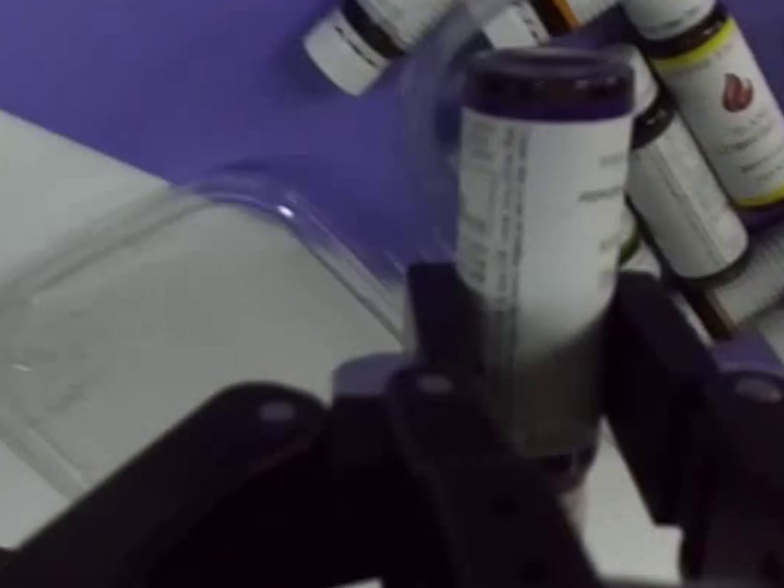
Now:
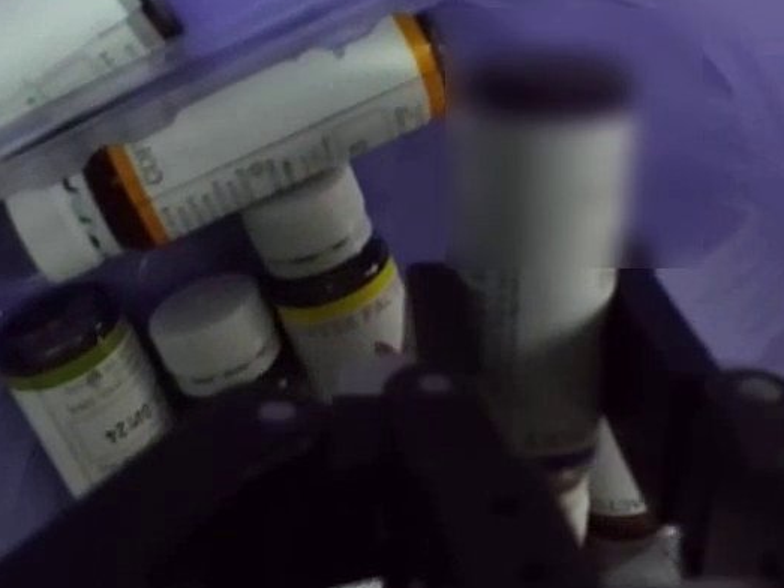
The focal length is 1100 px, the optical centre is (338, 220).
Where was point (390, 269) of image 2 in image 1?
[730, 23]
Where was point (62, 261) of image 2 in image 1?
[515, 51]
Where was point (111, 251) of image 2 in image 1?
[544, 39]
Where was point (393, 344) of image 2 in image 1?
[736, 74]
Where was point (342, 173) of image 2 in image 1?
out of view
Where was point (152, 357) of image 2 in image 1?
hidden
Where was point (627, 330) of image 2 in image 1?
on the gripper
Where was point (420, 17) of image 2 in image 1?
out of view
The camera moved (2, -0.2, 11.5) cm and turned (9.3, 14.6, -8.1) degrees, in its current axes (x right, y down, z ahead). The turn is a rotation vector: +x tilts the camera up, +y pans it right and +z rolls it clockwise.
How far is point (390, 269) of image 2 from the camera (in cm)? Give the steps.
In image 1: (730, 23)
Lens distortion: small
Corrected for the turn = (730, 23) rotated by (-9.3, -14.6, 8.1) degrees = (442, 244)
Shift in x = 442 - 390 = 52 px
Pixels from centre = 442 - 338 = 104 px
Depth = (focal length * move right - pixels from centre * move ahead) / shift = (1100 * 2 - 104 * 11.5) / 52 = (2200 - 1196) / 52 = 1004 / 52 = 19.3 cm
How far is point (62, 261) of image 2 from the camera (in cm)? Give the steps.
In image 1: (515, 51)
Lens distortion: small
Corrected for the turn = (515, 51) rotated by (-9.3, -14.6, 8.1) degrees = (242, 238)
Shift in x = 242 - 62 = 180 px
Pixels from centre = 242 - 338 = -96 px
Depth = (focal length * move right - pixels from centre * move ahead) / shift = (1100 * 2 - (-96) * 11.5) / 180 = (2200 - (-1104)) / 180 = 3304 / 180 = 18.4 cm
